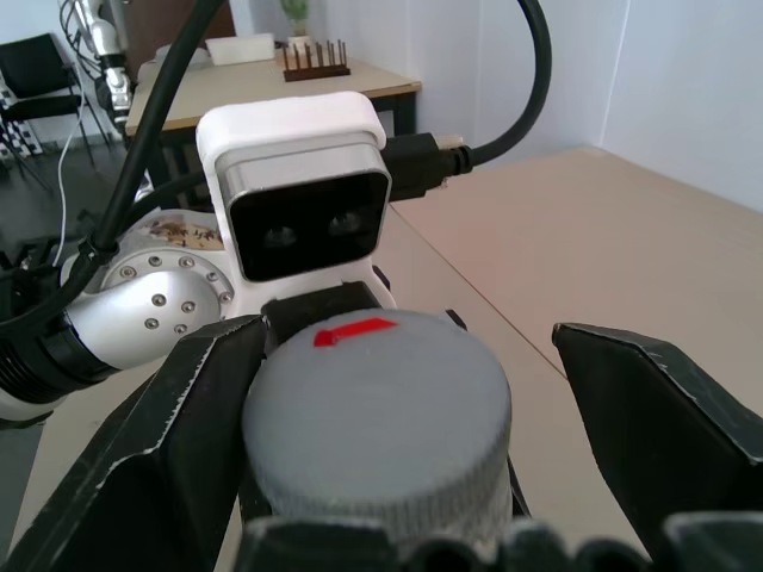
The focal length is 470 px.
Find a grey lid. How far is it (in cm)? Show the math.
Position in the image: (376, 406)
Opposite edges: (243, 424), (509, 424)
Size in the image = 509 − 243 = 266 px
Real size ≈ 4.7 cm
Depth = focal length × real size ÷ size in the image = 470 × 4.7 ÷ 266 = 8.3 cm
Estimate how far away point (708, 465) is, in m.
0.061
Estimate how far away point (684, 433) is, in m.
0.064
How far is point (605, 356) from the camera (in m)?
0.083
